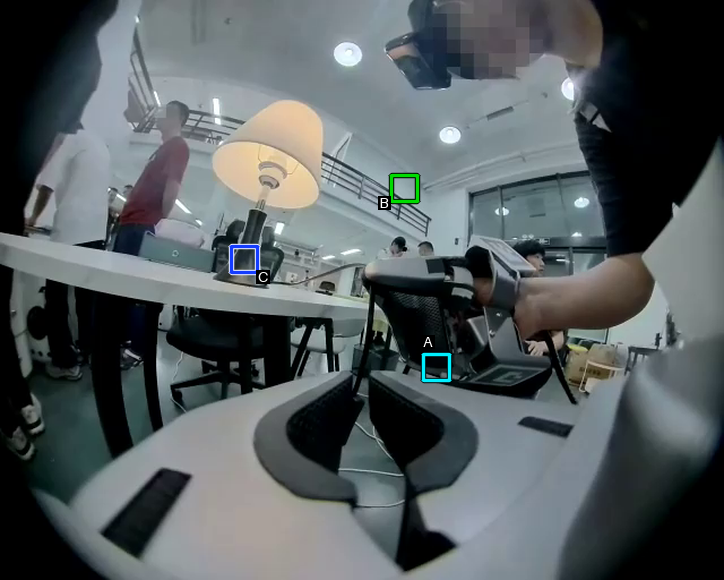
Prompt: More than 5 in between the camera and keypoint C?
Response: Yes.

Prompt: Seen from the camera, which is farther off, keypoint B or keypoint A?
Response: Keypoint B.

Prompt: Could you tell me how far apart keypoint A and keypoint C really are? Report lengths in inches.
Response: Approx. 12.3 in.

